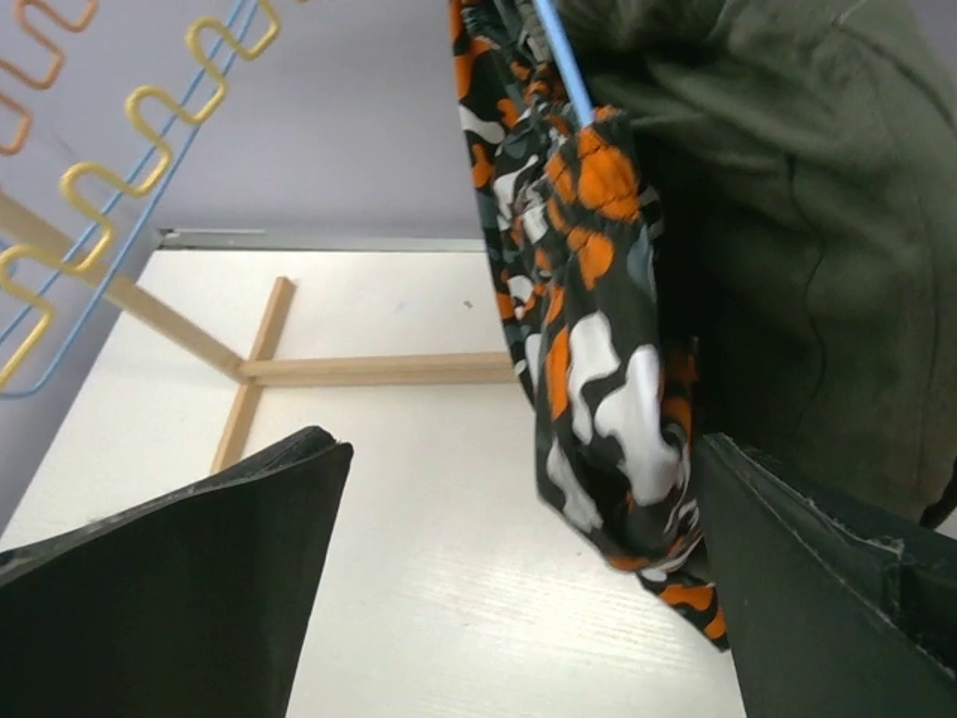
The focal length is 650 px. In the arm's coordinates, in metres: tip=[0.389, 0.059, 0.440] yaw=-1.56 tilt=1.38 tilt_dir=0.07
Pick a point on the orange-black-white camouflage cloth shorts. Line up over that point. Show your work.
Orange-black-white camouflage cloth shorts: pixel (570, 205)
Where the gripper would land: (556, 484)
Offset right in the picture ~ 0.017 m
Offset up in the picture ~ 0.055 m
Picture right, in the arm's axes = (cos(yaw), sin(yaw)) = (cos(-1.56), sin(-1.56)) = (0.011, -1.000)
Picture up, in the arm's axes = (-sin(yaw), cos(yaw)) = (1.000, 0.011)
Move = offset right * picture right + offset up * picture up = 0.017 * (0.011, -1.000) + 0.055 * (1.000, 0.011) = (0.055, -0.016) m
Goal = tip + move = (0.389, 0.059) + (0.055, -0.016) = (0.444, 0.043) m
Length of the move = sqrt(0.055**2 + (-0.016)**2) = 0.057 m
Already lined up (within 0.02 m)? 0.057 >= 0.02, so no
